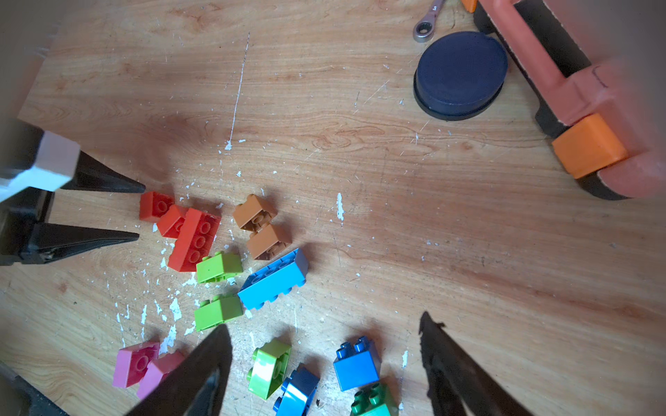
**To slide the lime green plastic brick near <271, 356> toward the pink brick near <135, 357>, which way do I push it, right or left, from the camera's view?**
Left

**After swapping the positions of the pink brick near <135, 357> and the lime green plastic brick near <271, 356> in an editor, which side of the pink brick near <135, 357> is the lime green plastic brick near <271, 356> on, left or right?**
Left

